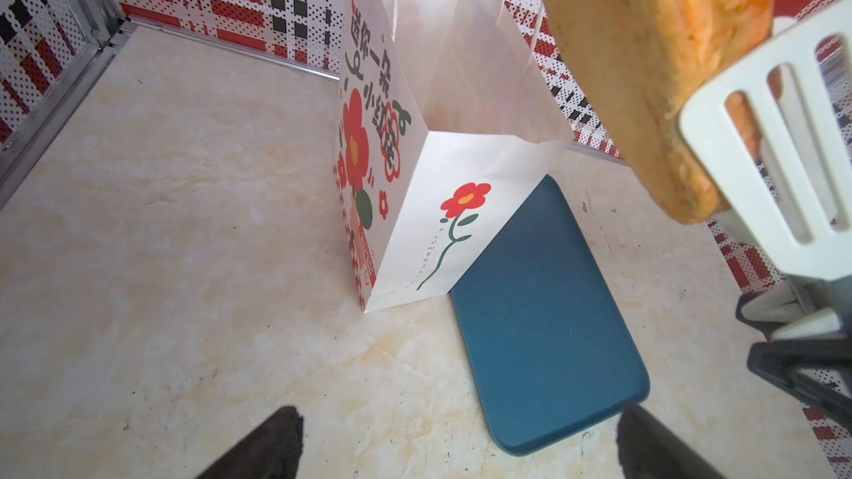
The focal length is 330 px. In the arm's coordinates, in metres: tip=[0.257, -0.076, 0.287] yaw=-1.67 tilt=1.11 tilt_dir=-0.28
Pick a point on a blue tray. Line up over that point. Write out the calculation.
Blue tray: at (554, 356)
Going straight down, the gripper lands at: (356, 469)
Gap right in the picture ~ 0.237 m
Gap up in the picture ~ 0.119 m
Picture right, in the arm's axes = (cos(yaw), sin(yaw)) = (cos(-1.67), sin(-1.67)) = (-0.099, -0.995)
Picture up, in the arm's axes = (-sin(yaw), cos(yaw)) = (0.995, -0.099)
Move = gap right * picture right + gap up * picture up = 0.237 * (-0.099, -0.995) + 0.119 * (0.995, -0.099) = (0.095, -0.248) m
Goal = tip + move = (0.257, -0.076) + (0.095, -0.248) = (0.352, -0.324) m
Length of the move = sqrt(0.095**2 + (-0.248)**2) = 0.266 m
Lined up already (within 0.02 m)? 0.266 >= 0.02, so no
